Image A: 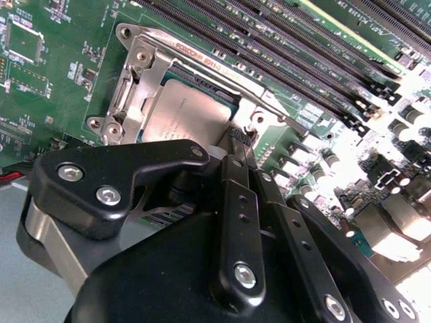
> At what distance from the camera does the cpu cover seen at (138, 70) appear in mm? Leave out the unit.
139
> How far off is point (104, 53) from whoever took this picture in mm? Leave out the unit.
138
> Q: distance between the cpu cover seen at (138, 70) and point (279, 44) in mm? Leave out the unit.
73
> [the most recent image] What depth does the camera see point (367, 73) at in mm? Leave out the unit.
137
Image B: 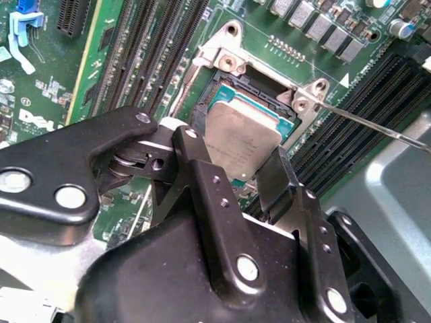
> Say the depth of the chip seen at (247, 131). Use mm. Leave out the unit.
141
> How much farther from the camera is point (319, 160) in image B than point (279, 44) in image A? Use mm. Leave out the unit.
38
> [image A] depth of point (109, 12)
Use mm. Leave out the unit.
128
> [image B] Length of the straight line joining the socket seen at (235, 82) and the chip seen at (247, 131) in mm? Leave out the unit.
26
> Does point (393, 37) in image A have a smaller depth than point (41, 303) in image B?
yes
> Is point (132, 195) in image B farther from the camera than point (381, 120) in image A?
yes
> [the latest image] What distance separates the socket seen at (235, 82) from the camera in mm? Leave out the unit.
139
